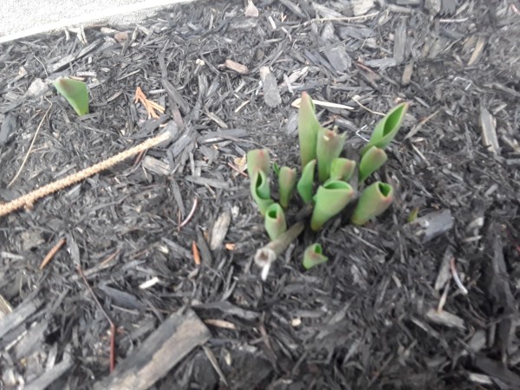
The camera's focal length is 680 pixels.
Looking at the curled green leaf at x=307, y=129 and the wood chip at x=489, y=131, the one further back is the wood chip.
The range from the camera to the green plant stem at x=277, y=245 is 51.2 centimeters.
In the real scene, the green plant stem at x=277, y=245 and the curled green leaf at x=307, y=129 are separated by 9.6 centimeters, point to point.
